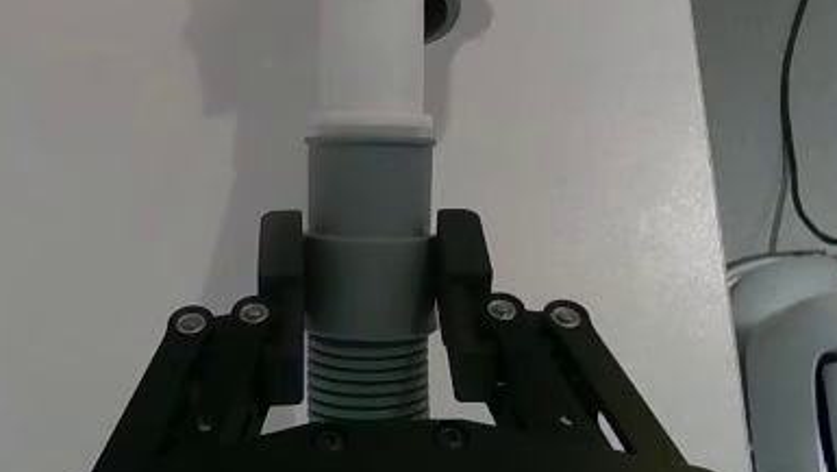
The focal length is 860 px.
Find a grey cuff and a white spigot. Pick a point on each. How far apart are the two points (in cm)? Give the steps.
Grey cuff: at (368, 185), depth ≈ 16.9 cm
White spigot: at (372, 57), depth ≈ 17.2 cm
Gap in the image plane ≈ 2.6 cm
Depth gap = 17.2 - 16.9 = 0.3 cm
Distance = √(gap in the image plane² + depth gap²) = √(2.6² + 0.3²) = 2.6 cm
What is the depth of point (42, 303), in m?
0.260
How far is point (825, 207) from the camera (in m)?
0.923
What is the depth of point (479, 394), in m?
0.157
